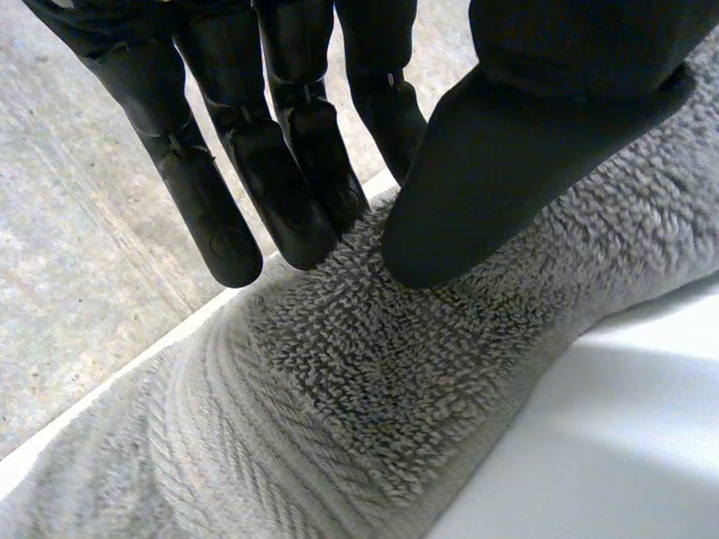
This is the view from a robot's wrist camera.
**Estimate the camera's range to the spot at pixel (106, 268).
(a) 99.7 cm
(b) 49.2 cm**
(b)

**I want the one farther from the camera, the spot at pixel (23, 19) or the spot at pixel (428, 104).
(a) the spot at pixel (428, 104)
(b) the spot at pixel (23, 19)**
(a)

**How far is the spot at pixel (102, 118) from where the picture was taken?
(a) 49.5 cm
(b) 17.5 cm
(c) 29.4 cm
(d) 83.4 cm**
(a)

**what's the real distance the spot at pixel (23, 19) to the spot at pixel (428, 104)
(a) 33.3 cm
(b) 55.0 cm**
(b)

